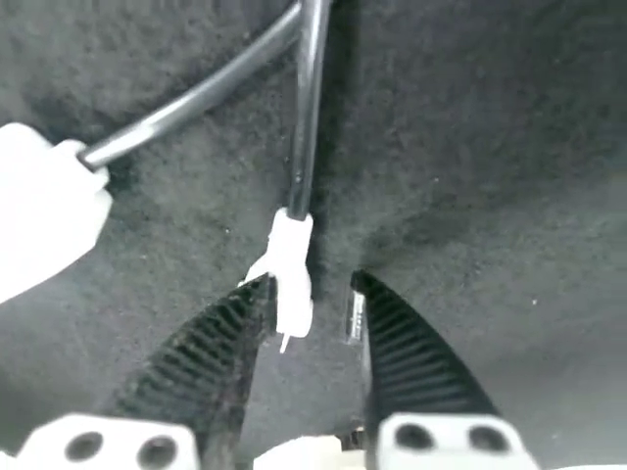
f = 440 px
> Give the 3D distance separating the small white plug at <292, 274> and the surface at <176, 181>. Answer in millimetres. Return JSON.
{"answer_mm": 38}
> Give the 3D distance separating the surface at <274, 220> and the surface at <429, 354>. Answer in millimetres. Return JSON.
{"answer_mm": 50}
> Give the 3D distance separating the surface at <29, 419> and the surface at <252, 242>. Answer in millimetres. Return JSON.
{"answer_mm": 158}
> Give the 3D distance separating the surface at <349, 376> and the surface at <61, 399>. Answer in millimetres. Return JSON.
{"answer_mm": 121}
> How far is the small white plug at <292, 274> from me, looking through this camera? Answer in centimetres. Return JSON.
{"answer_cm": 11.9}
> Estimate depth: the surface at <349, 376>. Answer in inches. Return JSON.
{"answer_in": 6.9}
